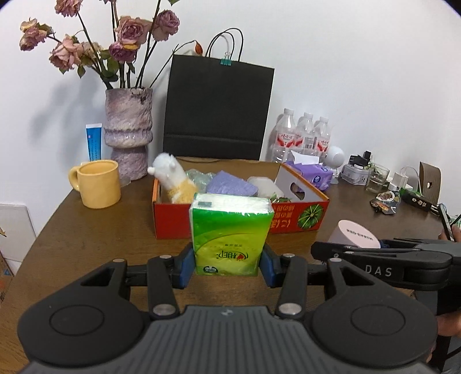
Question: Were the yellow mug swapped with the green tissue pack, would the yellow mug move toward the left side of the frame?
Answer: no

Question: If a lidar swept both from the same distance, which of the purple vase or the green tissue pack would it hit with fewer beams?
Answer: the green tissue pack

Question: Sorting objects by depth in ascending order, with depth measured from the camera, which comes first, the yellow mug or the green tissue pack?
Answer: the green tissue pack

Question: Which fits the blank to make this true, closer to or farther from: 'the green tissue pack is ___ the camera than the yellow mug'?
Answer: closer to

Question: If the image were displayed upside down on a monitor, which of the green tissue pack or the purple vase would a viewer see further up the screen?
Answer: the green tissue pack

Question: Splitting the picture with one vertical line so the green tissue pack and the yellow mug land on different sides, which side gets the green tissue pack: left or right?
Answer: right

